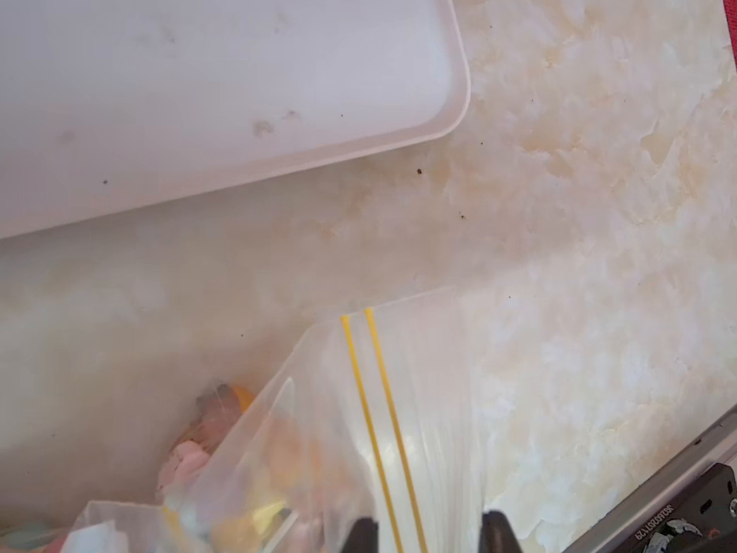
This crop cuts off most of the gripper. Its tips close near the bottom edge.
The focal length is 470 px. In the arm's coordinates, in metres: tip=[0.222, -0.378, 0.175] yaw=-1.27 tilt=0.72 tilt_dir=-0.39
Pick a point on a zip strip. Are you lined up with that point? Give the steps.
Zip strip: pixel (341, 317)
Spot straight below the gripper: (262, 397)
Gap right in the picture ≈ 0.040 m
Gap up in the picture ≈ 0.036 m
Picture right, in the arm's axes = (cos(yaw), sin(yaw)) = (cos(-1.27), sin(-1.27)) = (0.296, -0.955)
Picture up, in the arm's axes = (-sin(yaw), cos(yaw)) = (0.955, 0.296)
Move = gap right * picture right + gap up * picture up = 0.040 * (0.296, -0.955) + 0.036 * (0.955, 0.296) = (0.046, -0.028) m
Target = tip + move = (0.222, -0.378) + (0.046, -0.028) = (0.268, -0.406) m
Length of the move = sqrt(0.046^2 + (-0.028)^2) = 0.054 m
Lined up (within 0.02 m)? 0.054 >= 0.02, so no
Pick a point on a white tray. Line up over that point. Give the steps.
White tray: pixel (186, 27)
Spot straight below the gripper: (262, 397)
Gap right in the picture ≈ -0.038 m
Gap up in the picture ≈ 0.165 m
Picture right, in the arm's axes = (cos(yaw), sin(yaw)) = (cos(-1.27), sin(-1.27)) = (0.296, -0.955)
Picture up, in the arm's axes = (-sin(yaw), cos(yaw)) = (0.955, 0.296)
Move = gap right * picture right + gap up * picture up = -0.038 * (0.296, -0.955) + 0.165 * (0.955, 0.296) = (0.146, 0.085) m
Target = tip + move = (0.222, -0.378) + (0.146, 0.085) = (0.368, -0.293) m
Length of the move = sqrt(0.146^2 + 0.085^2) = 0.169 m
Already lined up (within 0.02 m)? 0.169 >= 0.02, so no
